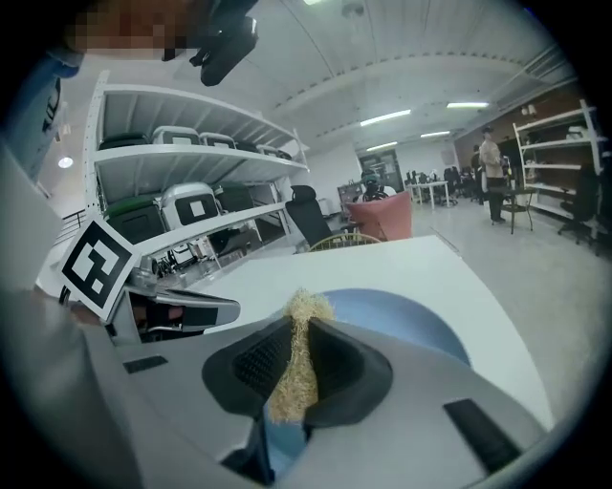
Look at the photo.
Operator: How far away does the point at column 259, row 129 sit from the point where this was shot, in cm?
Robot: About 117.7 cm.
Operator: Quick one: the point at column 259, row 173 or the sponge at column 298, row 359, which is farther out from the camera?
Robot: The point at column 259, row 173 is further.
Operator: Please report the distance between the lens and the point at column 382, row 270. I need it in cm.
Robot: The depth is 29.6 cm.
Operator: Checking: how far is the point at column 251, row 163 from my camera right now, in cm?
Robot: It's 104.1 cm away.
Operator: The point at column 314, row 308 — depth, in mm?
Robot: Around 114 mm.
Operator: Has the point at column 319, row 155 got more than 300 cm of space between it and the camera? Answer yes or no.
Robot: yes
